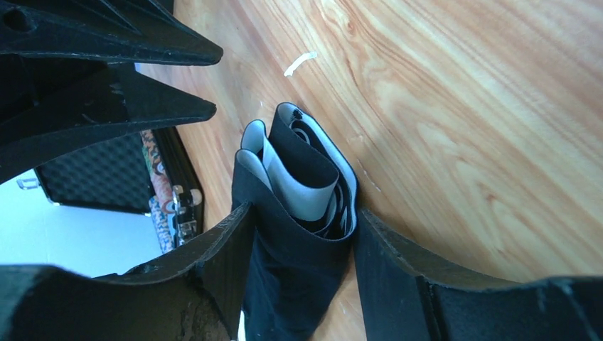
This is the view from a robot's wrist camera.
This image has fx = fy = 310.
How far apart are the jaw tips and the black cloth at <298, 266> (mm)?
roughly 27 mm
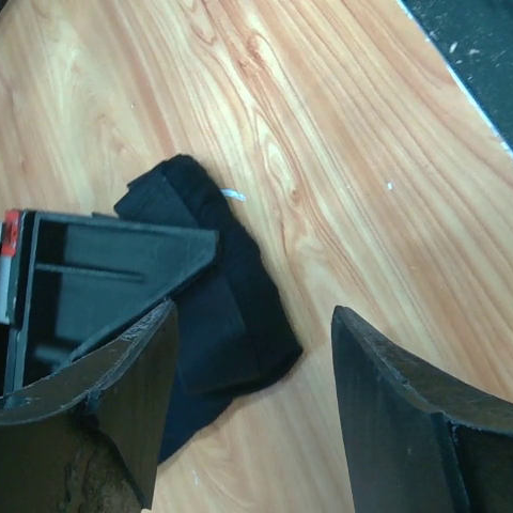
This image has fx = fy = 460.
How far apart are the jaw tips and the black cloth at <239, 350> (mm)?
roughly 46 mm
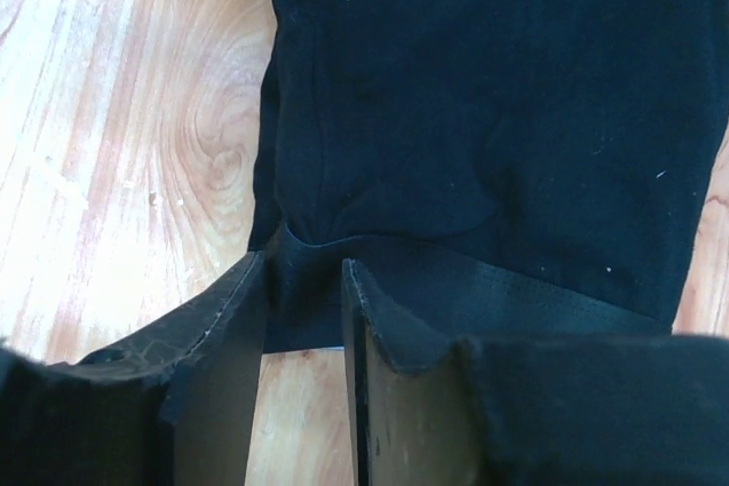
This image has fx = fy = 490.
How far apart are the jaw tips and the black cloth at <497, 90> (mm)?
roughly 93 mm
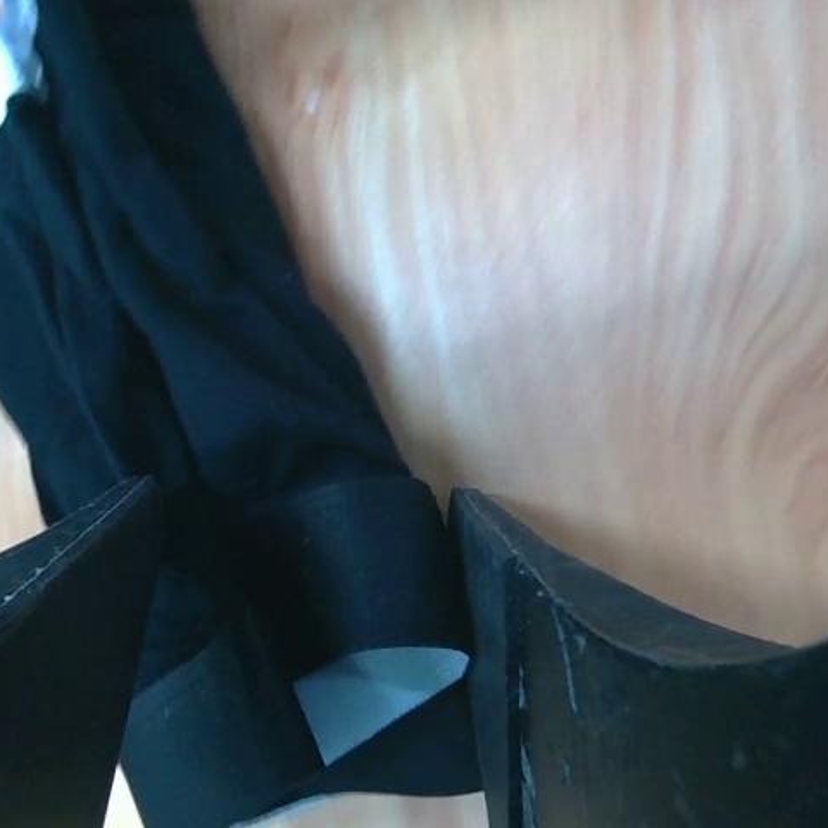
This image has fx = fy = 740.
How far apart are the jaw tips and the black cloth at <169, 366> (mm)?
roughly 40 mm
